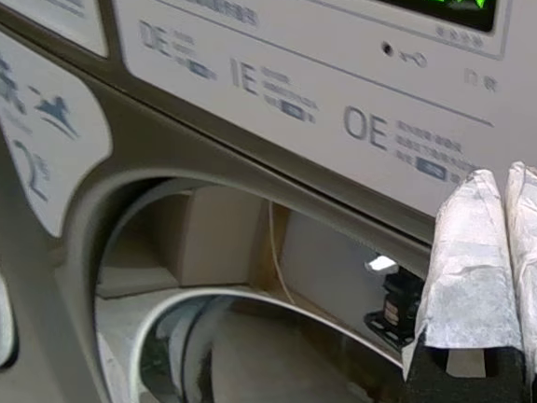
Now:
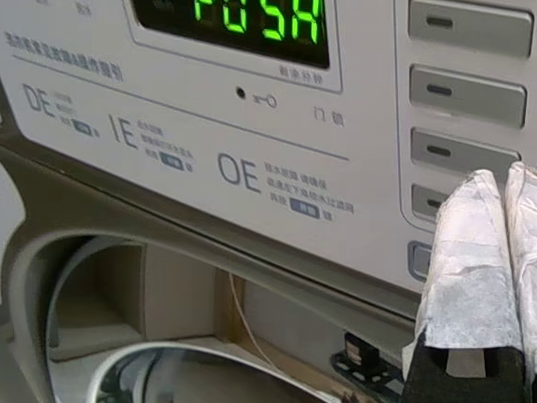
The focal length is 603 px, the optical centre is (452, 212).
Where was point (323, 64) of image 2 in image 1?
[486, 28]
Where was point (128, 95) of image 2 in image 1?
[259, 41]
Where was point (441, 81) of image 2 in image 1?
out of view
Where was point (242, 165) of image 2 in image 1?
[371, 121]
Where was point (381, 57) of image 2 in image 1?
out of view
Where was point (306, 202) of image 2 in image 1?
[434, 163]
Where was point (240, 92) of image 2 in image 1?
[386, 48]
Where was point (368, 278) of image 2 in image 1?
hidden
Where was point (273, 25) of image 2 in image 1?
out of view
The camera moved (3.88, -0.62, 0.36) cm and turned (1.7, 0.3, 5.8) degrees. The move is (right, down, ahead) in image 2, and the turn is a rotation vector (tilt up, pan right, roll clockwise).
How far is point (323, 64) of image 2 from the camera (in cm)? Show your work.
In image 1: (486, 28)
Lens distortion: small
Corrected for the turn = (486, 28) rotated by (-1.7, -0.3, -5.8) degrees = (465, 45)
Disparity in x = 465 - 323 = 142 px
Pixels from centre = 465 - 452 = 13 px
Depth = (focal length * move right - pixels from centre * move ahead) / disparity = (603 * 3.88 - 13 * 0.36) / 142 = (2339.64 - 4.68) / 142 = 2334.96 / 142 = 16.4 cm
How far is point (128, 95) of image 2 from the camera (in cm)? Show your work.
In image 1: (259, 41)
Lens distortion: small
Corrected for the turn = (259, 41) rotated by (-1.7, -0.3, -5.8) degrees = (242, 80)
Disparity in x = 242 - 128 = 114 px
Pixels from centre = 242 - 452 = -210 px
Depth = (focal length * move right - pixels from centre * move ahead) / disparity = (603 * 3.88 - (-210) * 0.36) / 114 = (2339.64 - (-75.6)) / 114 = 2415.24 / 114 = 21.2 cm
